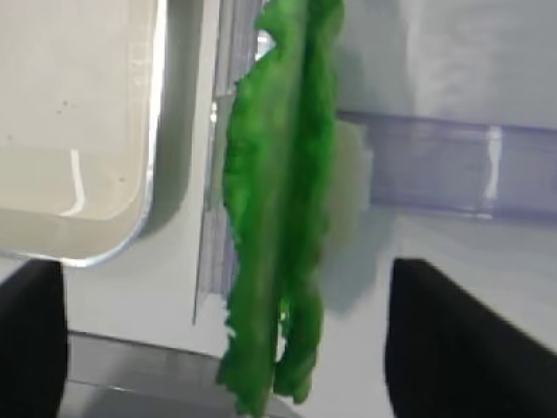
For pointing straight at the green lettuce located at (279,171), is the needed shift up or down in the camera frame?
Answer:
Up
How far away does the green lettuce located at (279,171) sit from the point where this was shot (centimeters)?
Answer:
14.3 centimeters
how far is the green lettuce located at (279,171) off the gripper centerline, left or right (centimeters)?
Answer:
Right: 1.1 centimeters
